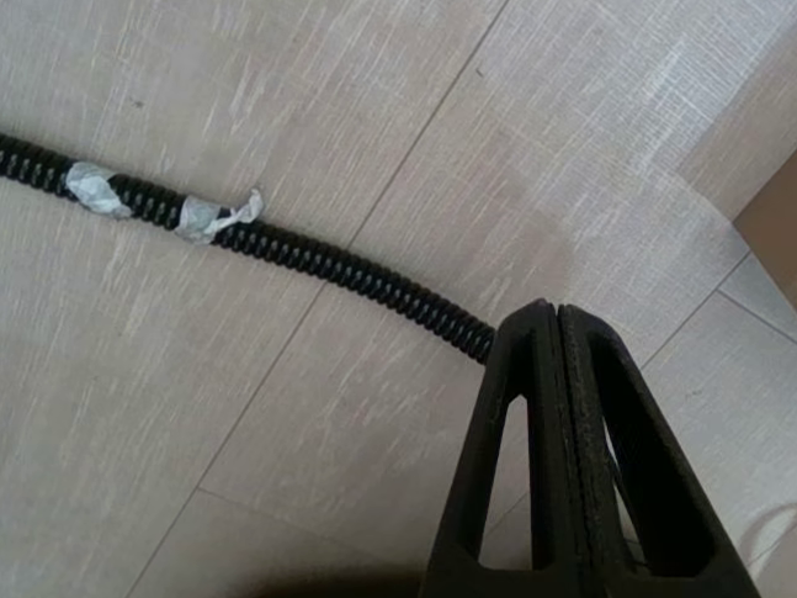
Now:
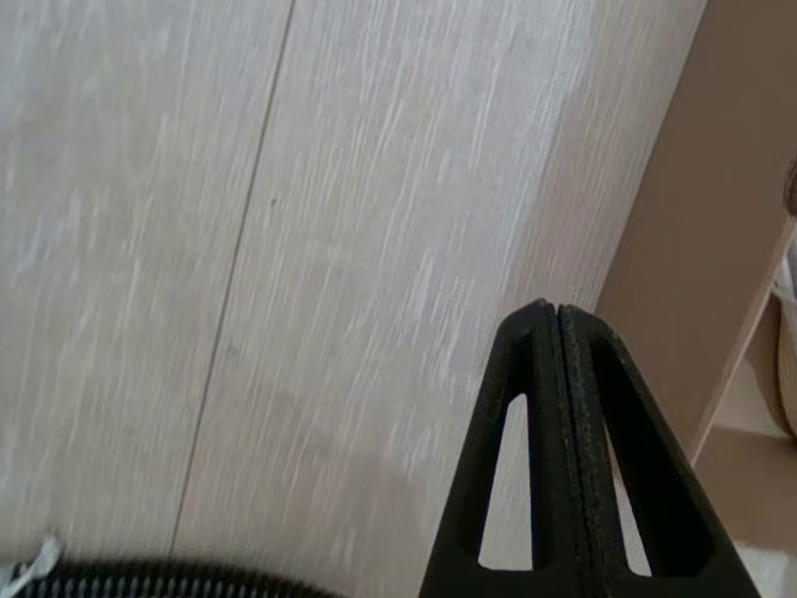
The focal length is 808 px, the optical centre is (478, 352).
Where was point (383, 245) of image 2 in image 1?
[646, 21]
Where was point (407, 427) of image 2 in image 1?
[593, 201]
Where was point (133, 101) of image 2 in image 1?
out of view
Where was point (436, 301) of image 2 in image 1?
[668, 92]
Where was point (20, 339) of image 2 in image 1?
out of view
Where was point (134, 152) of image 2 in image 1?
out of view
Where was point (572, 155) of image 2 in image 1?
out of view
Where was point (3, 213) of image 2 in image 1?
out of view
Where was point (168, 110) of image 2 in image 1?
out of view
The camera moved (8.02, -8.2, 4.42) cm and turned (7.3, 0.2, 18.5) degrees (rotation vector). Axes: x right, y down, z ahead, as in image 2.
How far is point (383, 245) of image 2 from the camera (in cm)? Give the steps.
In image 1: (646, 21)
Lens distortion: small
Without the rotation = (646, 21) rotated by (-7.3, -0.2, -18.5) degrees = (543, 101)
Parallax in x = 543 − 383 = 160 px
Pixels from centre = 543 − 478 = 65 px
Depth = (focal length × move right − pixels from centre × move ahead) / parallax = (808 × 8.02 − 65 × 4.42) / 160 = (6480.16 − 287.3) / 160 = 6192.86 / 160 = 38.7 cm
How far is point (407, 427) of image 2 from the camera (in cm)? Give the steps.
In image 1: (593, 201)
Lens distortion: small
Without the rotation = (593, 201) rotated by (-7.3, -0.2, -18.5) degrees = (552, 276)
Parallax in y = 276 − 427 = -151 px
Pixels from centre = 276 − 352 = -76 px
Depth = (focal length × move down − pixels from centre × move ahead) / parallax = (808 × (-8.2) − (-76) × 4.42) / (-151) = (-6625.6 − (-335.92)) / (-151) = -6289.68 / (-151) = 41.7 cm
